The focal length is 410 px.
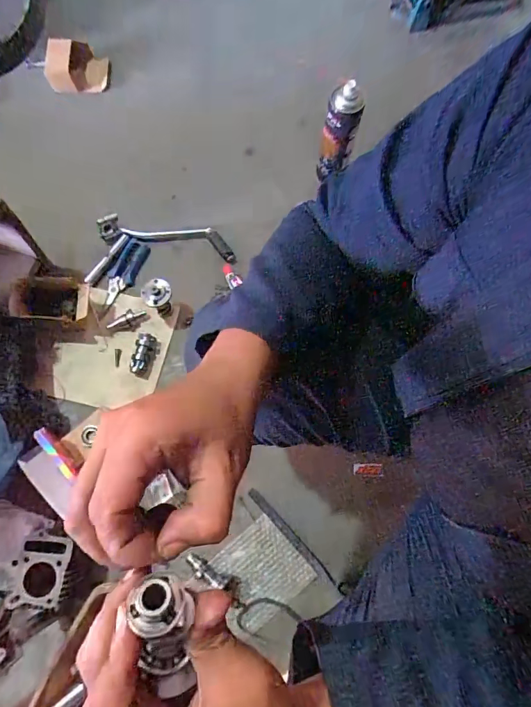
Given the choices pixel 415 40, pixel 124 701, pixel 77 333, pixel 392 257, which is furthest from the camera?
pixel 415 40

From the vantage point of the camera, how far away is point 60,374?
798 mm

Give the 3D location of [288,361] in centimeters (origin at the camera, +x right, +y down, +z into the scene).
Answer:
(2.3, 0.8, 41.3)

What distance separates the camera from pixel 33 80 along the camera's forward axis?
976 mm

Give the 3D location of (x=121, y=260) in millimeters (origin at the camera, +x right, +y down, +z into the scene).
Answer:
(-296, -192, 847)

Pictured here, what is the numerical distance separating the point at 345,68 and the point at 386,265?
2.939 feet

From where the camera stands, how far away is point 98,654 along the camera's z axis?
0.202 metres

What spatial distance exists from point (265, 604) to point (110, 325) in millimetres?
573

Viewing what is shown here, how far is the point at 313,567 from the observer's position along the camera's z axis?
69.3cm

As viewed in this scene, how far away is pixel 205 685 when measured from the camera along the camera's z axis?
211 millimetres

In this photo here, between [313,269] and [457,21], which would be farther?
[457,21]

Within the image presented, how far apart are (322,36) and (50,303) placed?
2.492 feet

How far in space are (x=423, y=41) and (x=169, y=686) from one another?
4.681 feet

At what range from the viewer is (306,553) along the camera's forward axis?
70.6cm

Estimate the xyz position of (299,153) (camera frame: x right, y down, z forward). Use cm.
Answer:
(9.2, -53.2, 109.8)

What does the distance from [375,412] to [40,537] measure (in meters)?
0.547

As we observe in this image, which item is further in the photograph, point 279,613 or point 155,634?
point 279,613

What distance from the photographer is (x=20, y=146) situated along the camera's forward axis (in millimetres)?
1055

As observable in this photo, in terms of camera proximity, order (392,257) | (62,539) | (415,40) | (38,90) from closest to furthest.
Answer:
(392,257)
(62,539)
(38,90)
(415,40)

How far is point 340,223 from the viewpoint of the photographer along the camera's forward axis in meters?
0.358

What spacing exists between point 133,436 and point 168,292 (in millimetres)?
574

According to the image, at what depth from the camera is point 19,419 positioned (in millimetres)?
674

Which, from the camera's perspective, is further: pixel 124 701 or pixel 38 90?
pixel 38 90
